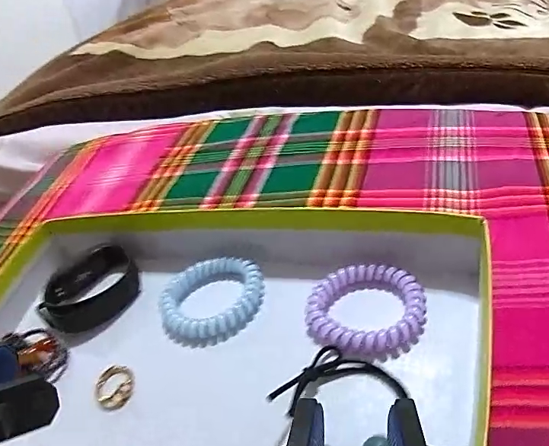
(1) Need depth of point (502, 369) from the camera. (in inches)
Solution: 6.5 in
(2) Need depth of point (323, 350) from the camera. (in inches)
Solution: 7.6 in
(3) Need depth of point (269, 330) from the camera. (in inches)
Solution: 8.4 in
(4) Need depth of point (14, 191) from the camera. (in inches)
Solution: 24.9 in
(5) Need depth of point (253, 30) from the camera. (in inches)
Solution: 33.6 in
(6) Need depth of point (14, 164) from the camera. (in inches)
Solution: 24.8 in
